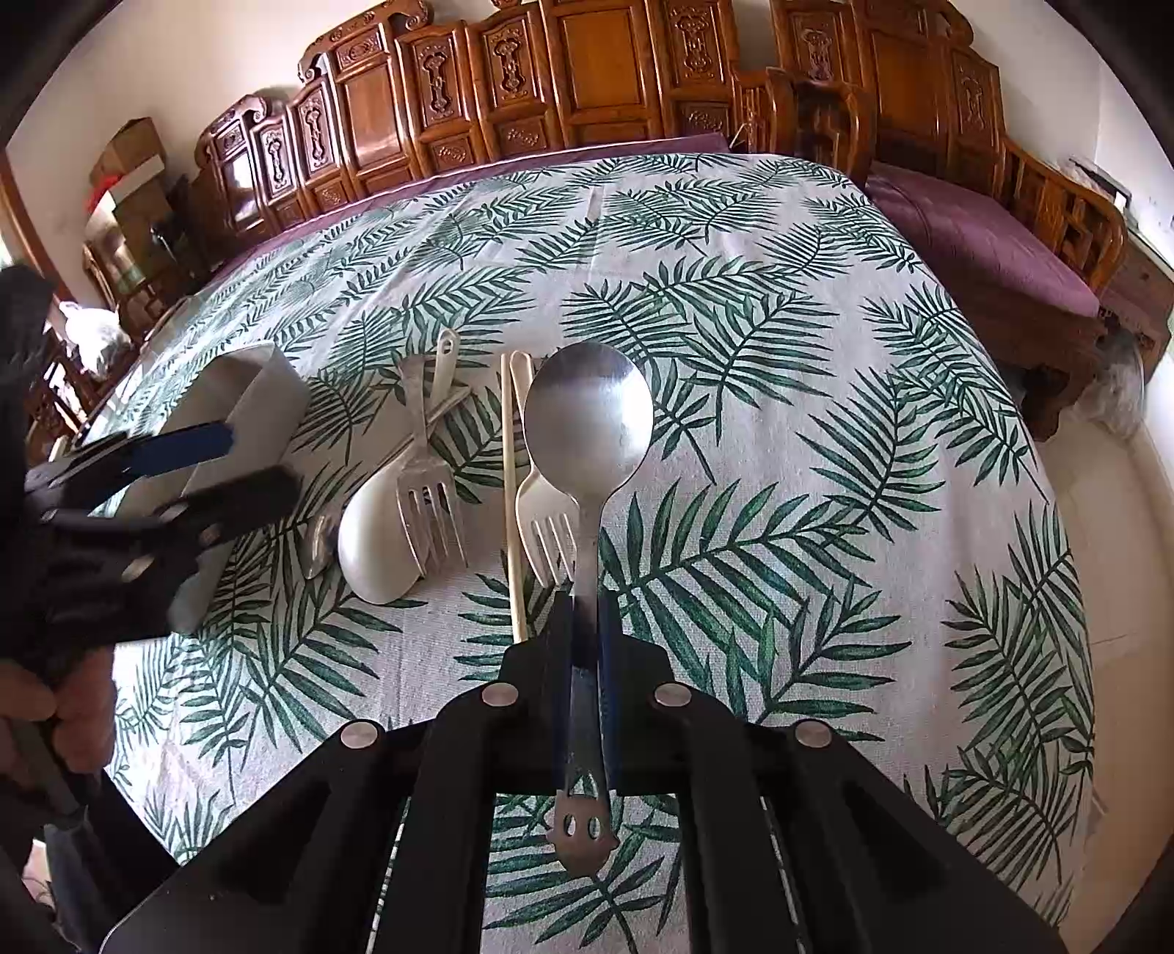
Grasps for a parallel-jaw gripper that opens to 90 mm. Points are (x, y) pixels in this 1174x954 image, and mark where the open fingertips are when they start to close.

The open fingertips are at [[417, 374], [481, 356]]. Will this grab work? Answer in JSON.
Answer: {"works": false, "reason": "blocked"}

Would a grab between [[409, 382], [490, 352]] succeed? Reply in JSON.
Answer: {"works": false, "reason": "blocked"}

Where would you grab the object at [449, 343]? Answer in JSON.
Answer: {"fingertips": [[429, 366], [473, 353]]}

